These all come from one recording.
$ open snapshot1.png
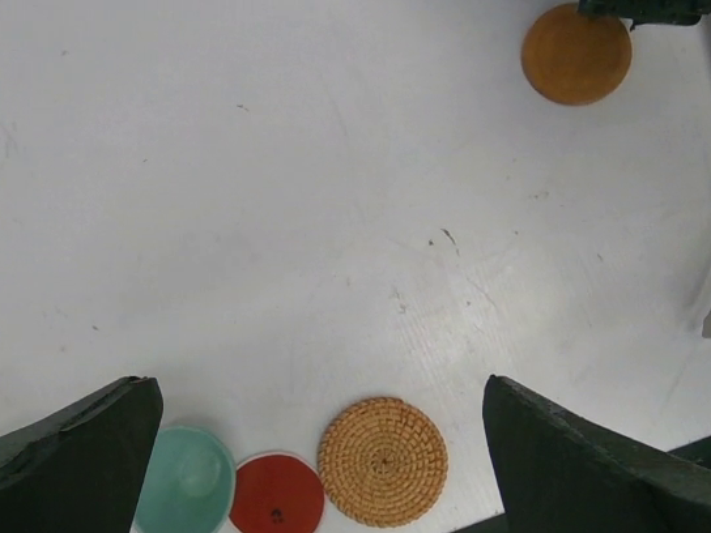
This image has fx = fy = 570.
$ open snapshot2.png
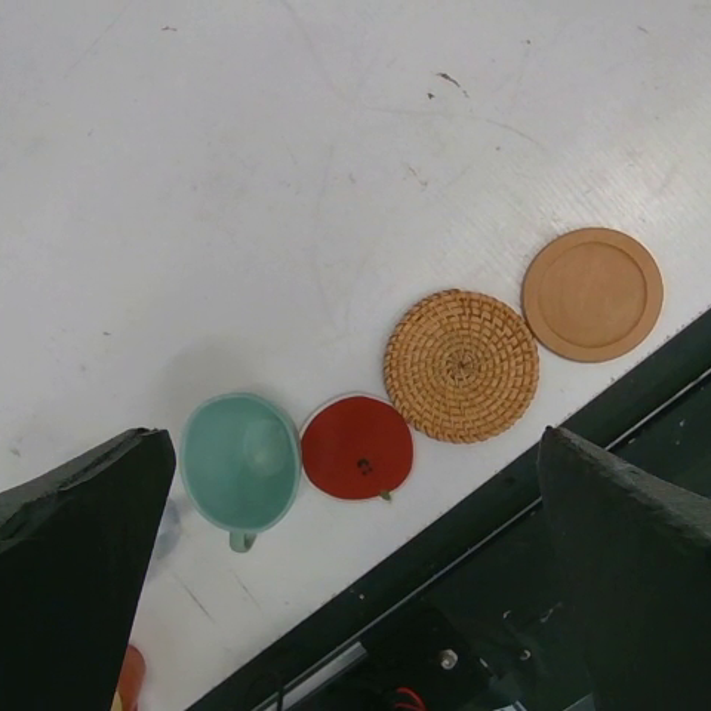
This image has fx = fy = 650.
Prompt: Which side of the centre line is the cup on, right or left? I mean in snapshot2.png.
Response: Left.

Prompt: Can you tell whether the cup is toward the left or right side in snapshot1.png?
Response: Left.

